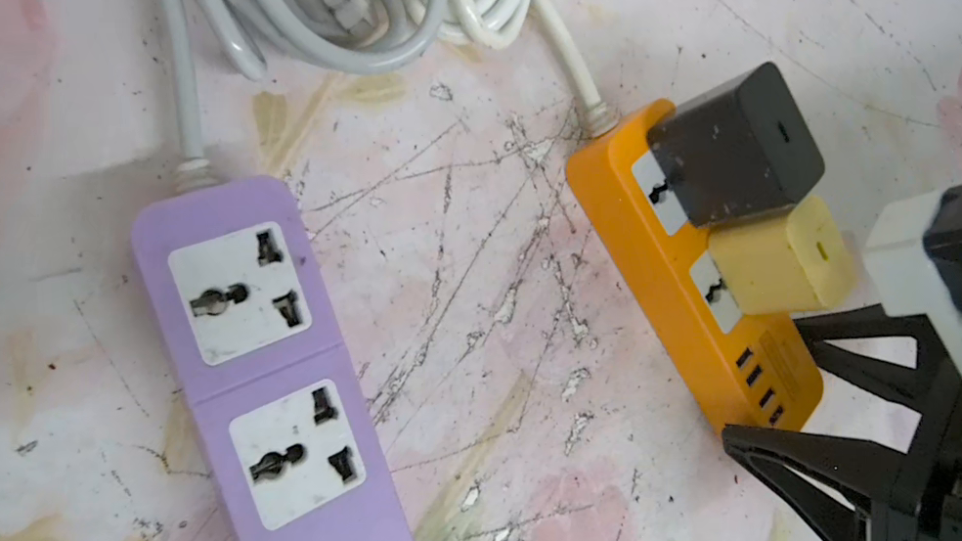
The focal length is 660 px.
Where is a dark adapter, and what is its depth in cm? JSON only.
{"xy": [736, 150], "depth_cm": 25.4}
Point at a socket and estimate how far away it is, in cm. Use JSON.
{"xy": [267, 374], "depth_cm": 20.3}
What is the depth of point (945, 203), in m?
0.226
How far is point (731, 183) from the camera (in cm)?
26.5
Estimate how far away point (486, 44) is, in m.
0.263
